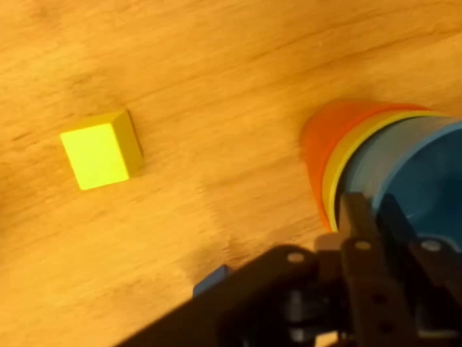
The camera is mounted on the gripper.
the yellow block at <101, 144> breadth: 4 cm.
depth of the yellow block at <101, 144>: 26 cm.
